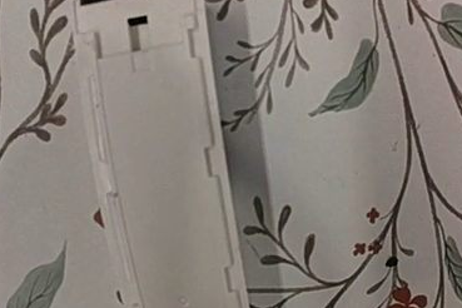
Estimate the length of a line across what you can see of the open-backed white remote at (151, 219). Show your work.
Physical size ~ 2.8 cm
Opposite edges: (107, 226), (232, 207)
Size in the image = sqrt((232 - 107)**2 + (226 - 207)**2) = 126 px
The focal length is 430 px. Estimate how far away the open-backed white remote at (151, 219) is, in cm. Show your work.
Distance from the camera = focal length * physical size / size in the image = 430 * 2.8 / 126 = 9.6 cm
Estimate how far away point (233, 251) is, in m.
0.09
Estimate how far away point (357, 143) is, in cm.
11.7
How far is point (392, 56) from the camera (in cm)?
11.4
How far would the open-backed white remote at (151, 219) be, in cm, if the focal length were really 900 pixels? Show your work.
Distance from the camera = focal length * physical size / size in the image = 900 * 2.8 / 126 = 20.0 cm
